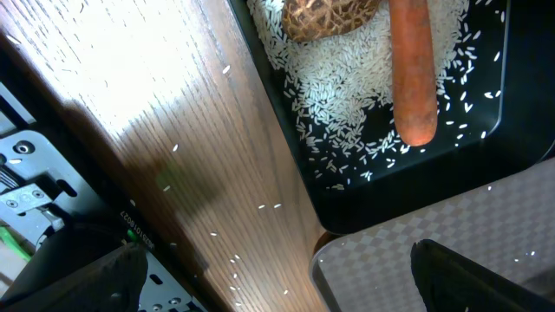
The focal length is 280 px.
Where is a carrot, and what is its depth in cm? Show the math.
Pixel: (414, 105)
Opposite edges: (393, 73), (433, 71)
Size in the image = √((433 − 393)² + (73 − 71)²) = 40 px
True size ≈ 2.5 cm
Distance from the camera = focal length × true size / size in the image = 280 × 2.5 / 40 = 17.5 cm
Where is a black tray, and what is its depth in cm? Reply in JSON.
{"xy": [434, 174], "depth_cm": 24.4}
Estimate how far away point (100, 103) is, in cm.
19.1
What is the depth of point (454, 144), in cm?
24.6
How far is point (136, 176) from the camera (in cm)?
22.3
